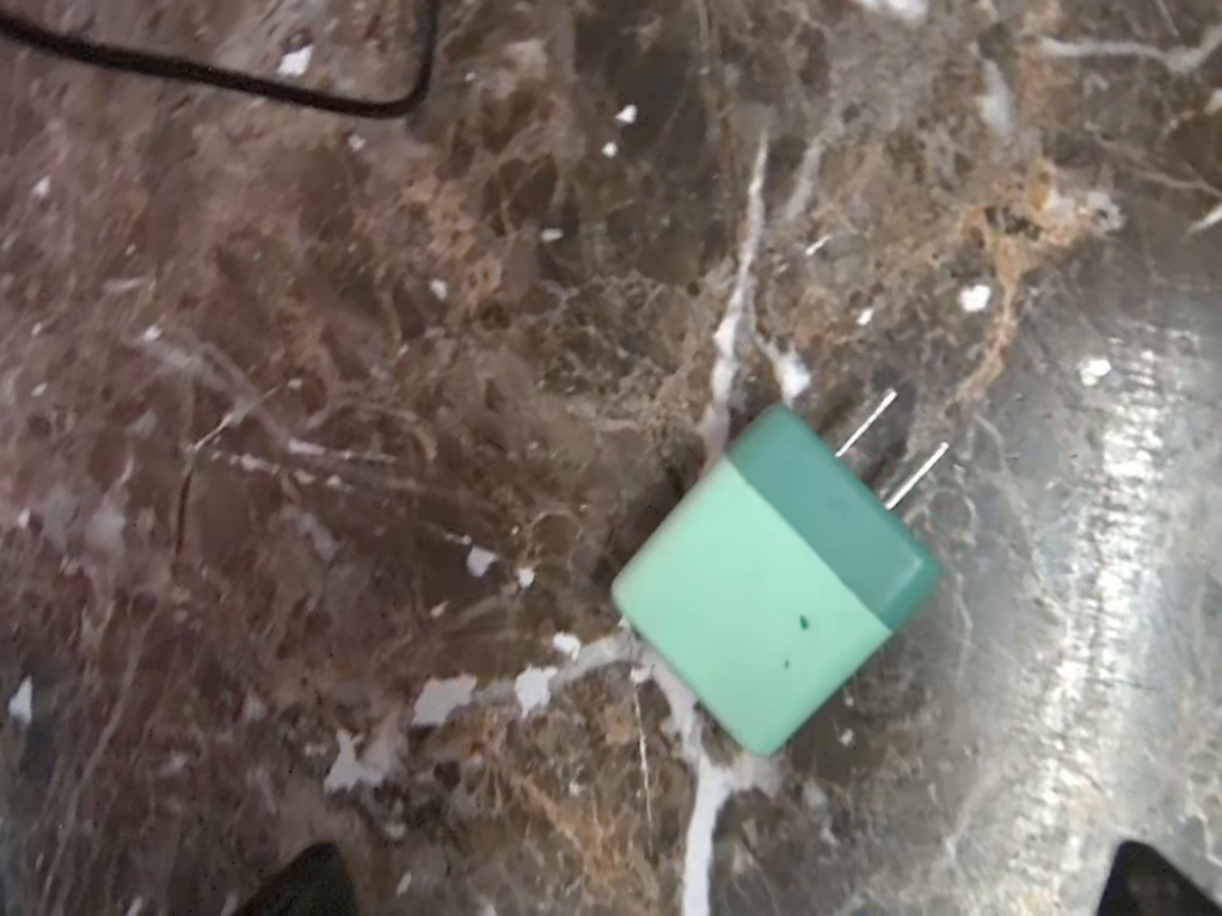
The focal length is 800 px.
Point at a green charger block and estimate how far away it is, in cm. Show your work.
Location: (779, 578)
Endpoints: (678, 673), (867, 486)
Size in pixels = √((867 − 678)² + (673 − 486)²) = 266 px
Real size ≈ 4.4 cm
Distance from the camera = focal length × real size / size in pixels = 800 × 4.4 / 266 = 13.2 cm
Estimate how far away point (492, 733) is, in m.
0.167
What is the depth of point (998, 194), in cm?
16.2
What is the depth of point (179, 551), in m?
0.178
